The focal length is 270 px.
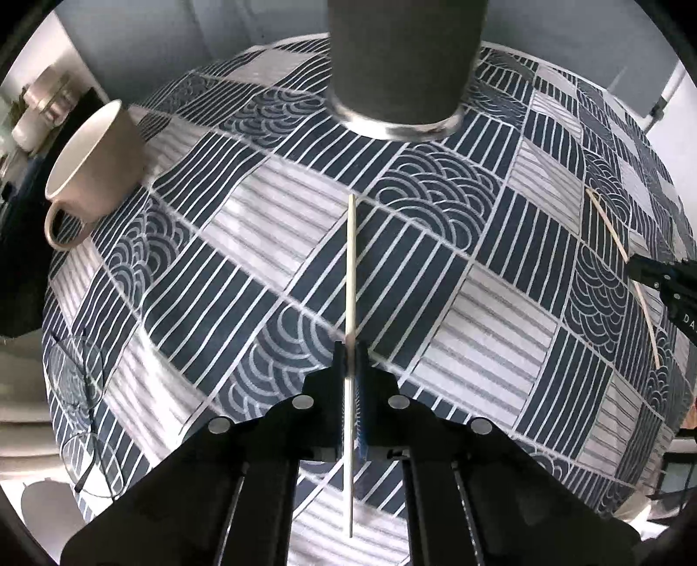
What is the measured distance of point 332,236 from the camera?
15.0 cm

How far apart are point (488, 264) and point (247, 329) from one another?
0.141m

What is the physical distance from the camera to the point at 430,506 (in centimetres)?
4.2

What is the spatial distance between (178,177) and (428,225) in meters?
0.188

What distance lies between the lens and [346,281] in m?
0.142

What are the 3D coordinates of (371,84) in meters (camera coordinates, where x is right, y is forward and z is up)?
(0.016, 0.138, 0.129)

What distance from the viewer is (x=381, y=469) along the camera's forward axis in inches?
4.44

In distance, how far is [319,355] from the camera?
0.131 m

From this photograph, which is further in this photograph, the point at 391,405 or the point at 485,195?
the point at 485,195

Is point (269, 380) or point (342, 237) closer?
point (269, 380)

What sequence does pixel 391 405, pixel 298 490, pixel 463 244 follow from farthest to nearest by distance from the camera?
pixel 463 244
pixel 298 490
pixel 391 405

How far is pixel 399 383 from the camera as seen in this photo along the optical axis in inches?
4.97

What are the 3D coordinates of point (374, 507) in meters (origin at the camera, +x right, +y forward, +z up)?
(0.014, 0.105, -0.118)

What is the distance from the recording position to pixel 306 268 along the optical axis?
0.145 meters

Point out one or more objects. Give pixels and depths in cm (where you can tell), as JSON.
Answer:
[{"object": "dark grey utensil cup", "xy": [403, 65], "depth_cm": 11.8}, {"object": "beige mug", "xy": [92, 170]}, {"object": "pale chopstick", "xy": [351, 270], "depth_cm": 14.1}]

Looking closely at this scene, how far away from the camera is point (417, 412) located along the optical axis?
0.075m

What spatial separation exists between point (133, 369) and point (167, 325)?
4.4cm

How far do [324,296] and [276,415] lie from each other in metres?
0.076
